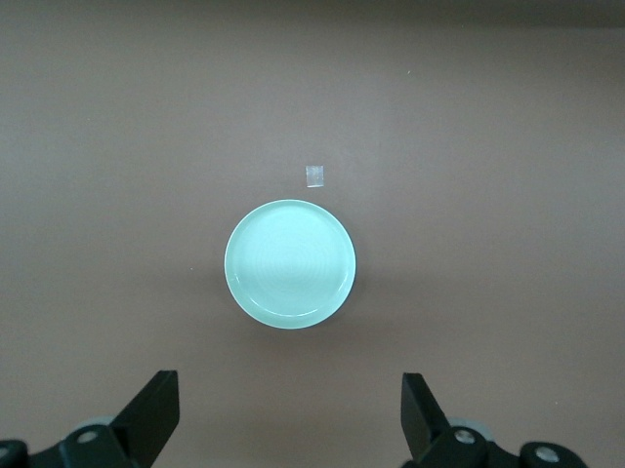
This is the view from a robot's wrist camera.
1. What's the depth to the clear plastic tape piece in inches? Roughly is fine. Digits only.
21
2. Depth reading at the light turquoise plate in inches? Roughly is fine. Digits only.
22
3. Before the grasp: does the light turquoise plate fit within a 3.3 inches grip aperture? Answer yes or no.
No.
